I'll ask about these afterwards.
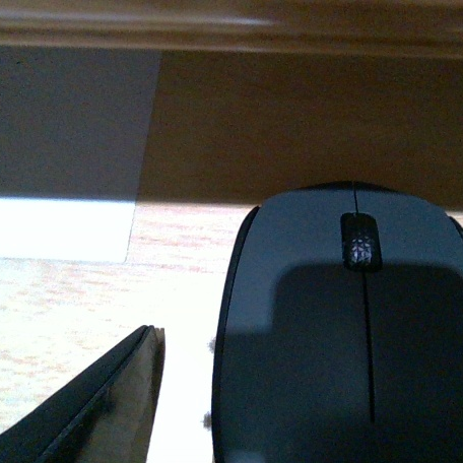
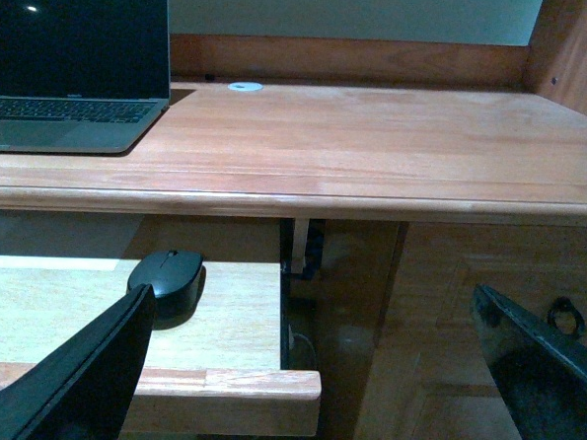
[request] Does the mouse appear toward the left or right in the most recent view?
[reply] left
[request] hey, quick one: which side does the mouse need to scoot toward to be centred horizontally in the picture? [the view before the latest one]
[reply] left
